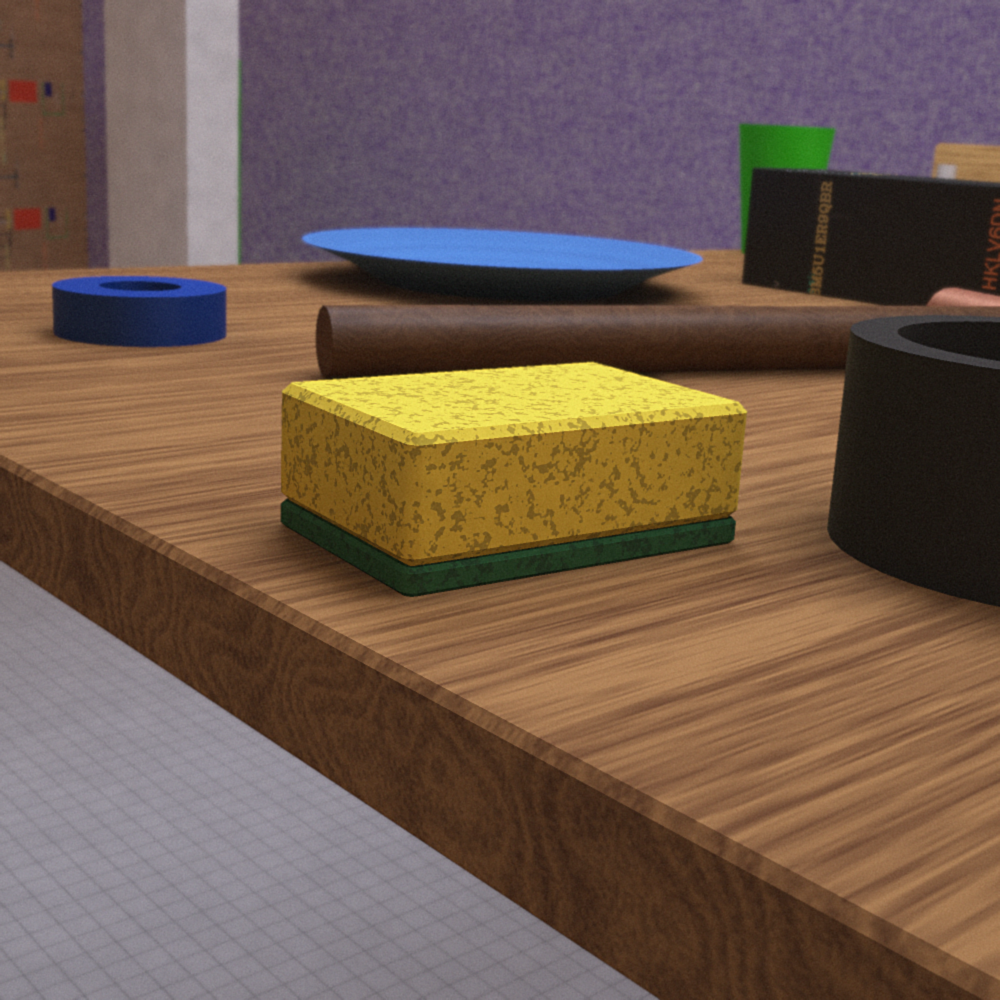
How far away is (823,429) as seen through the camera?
1.477ft

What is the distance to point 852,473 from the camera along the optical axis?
1.031ft

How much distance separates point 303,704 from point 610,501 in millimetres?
78

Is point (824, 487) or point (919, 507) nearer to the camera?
point (919, 507)

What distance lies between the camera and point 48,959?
1438mm

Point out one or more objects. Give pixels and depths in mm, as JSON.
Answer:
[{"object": "sponge", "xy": [506, 472], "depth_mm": 278}]

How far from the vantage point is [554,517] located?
288 millimetres

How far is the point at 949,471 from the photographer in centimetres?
28.8

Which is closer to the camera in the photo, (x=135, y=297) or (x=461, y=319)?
(x=461, y=319)

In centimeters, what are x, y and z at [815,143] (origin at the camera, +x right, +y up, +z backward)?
(23.1, 26.1, -102.9)

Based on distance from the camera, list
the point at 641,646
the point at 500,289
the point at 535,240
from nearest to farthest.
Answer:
the point at 641,646, the point at 500,289, the point at 535,240

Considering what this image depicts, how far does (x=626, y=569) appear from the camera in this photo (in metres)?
0.298

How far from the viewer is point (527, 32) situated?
3.509 meters

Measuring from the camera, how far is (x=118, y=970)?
1426 millimetres

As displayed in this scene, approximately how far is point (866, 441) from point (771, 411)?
0.551 feet

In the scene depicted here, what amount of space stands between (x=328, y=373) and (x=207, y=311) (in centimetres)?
9.0

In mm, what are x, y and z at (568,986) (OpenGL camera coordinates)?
(70, -498, -1439)

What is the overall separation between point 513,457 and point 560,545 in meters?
0.025
